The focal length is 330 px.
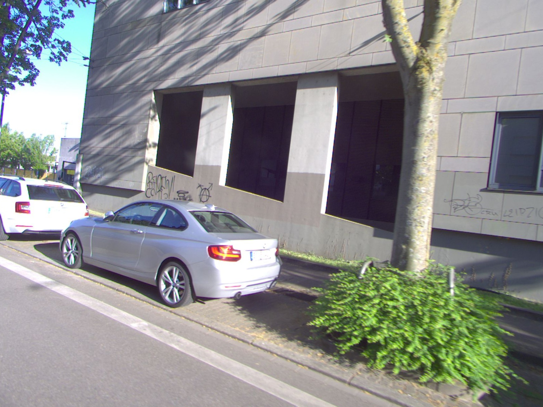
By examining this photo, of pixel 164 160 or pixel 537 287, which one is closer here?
pixel 537 287

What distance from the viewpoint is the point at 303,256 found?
30.8 feet

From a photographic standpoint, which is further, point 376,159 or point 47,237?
point 376,159

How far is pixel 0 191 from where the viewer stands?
26.4 feet

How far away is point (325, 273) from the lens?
752 centimetres

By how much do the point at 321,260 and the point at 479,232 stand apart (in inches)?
147

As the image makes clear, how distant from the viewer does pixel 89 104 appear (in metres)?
15.9

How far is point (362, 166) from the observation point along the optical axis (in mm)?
15722

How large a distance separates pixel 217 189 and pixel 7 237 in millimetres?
5791

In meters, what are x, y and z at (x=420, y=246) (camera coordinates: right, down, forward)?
(1.80, 0.49, 3.99)

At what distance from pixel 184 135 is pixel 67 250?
1536cm

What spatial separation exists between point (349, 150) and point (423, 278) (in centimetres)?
1278

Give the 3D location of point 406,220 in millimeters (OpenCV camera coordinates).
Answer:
(1669, 198, 4086)

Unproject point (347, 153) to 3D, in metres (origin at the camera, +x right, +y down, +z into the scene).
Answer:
(3.67, -2.32, 16.19)

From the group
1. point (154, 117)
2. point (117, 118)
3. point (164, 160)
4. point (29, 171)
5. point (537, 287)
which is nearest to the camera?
point (537, 287)

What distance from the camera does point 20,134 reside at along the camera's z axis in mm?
61404

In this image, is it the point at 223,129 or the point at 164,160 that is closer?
the point at 223,129

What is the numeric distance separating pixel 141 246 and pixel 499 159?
7452 mm

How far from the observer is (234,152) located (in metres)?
19.9

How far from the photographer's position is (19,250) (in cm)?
712

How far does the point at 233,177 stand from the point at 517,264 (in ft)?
49.7

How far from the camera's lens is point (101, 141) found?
1529cm

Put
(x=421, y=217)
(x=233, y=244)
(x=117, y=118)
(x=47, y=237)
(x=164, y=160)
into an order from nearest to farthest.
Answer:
(x=421, y=217) < (x=233, y=244) < (x=47, y=237) < (x=117, y=118) < (x=164, y=160)
